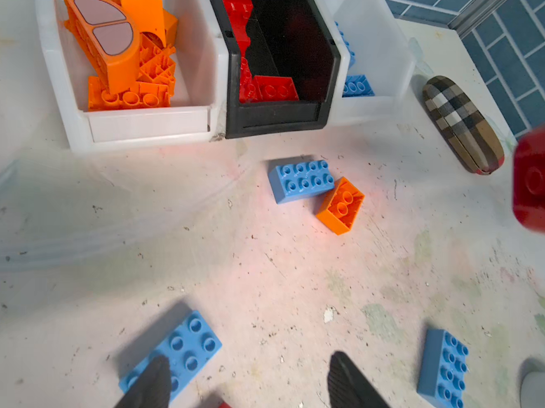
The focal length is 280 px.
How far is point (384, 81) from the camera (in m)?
0.351
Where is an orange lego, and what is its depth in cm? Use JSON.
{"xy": [339, 210], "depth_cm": 29.1}
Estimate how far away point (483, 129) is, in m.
0.417
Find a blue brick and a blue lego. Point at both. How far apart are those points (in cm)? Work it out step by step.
Blue brick: pixel (297, 181), depth ≈ 27.7 cm
Blue lego: pixel (190, 346), depth ≈ 19.5 cm
Offset across the image ≈ 14.4 cm
Depth offset = 27.7 − 19.5 = 8.2 cm
Total distance = √(offset across the image² + depth offset²) = √(14.4² + 8.2²) = 16.6 cm
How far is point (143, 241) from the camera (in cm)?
22.3
